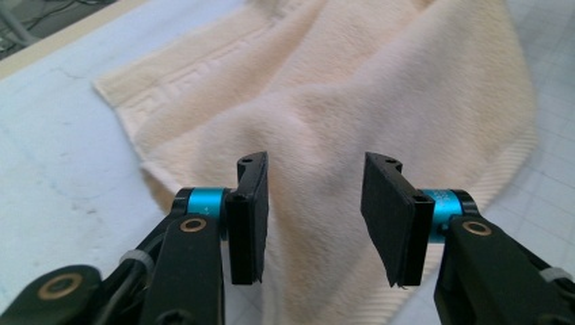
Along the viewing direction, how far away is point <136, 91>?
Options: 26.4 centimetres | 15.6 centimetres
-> 26.4 centimetres
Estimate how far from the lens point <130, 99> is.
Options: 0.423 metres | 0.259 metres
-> 0.259 metres
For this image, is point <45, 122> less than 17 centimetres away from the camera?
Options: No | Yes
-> No
